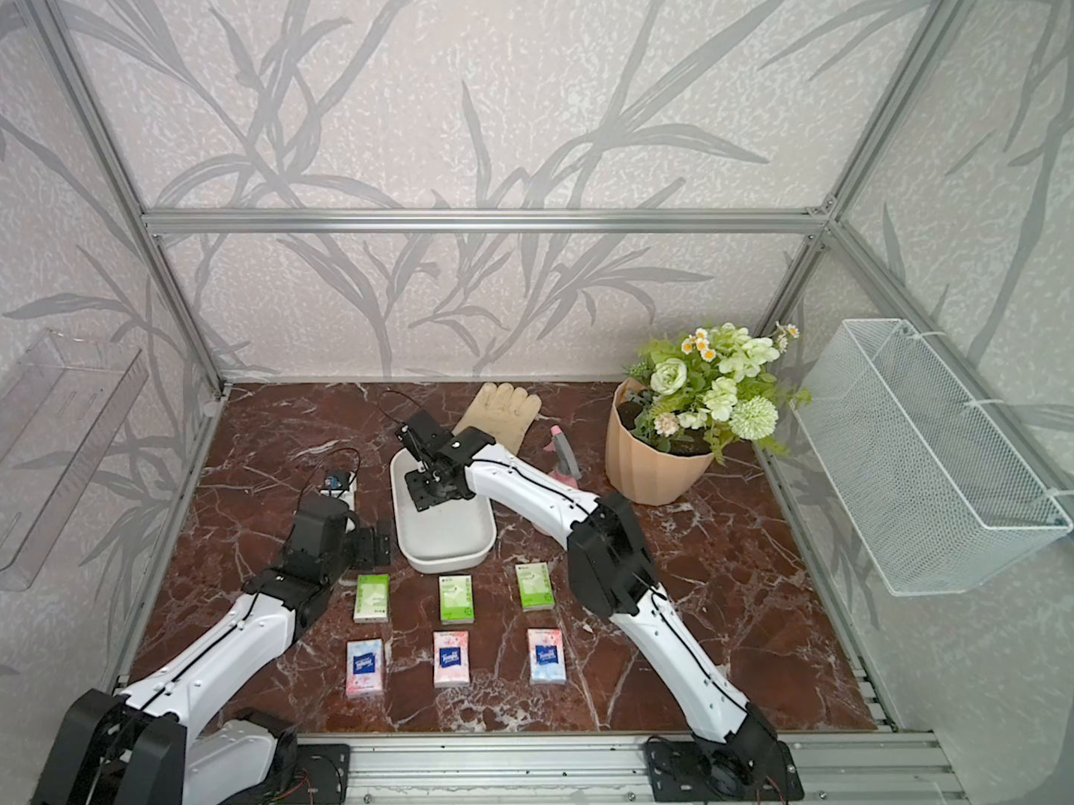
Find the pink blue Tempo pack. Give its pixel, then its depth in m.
(365, 658), 0.822 m
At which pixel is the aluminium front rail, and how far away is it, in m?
(464, 776), 0.761 m
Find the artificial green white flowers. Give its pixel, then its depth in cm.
(670, 390), 86.0 cm
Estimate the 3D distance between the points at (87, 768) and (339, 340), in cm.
88.2
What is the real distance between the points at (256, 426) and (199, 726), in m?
0.756
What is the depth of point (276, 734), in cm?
64.4
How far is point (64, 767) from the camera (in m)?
0.414
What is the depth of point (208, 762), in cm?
53.2
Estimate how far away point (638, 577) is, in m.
0.653
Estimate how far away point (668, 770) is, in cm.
74.6
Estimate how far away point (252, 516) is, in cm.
101.4
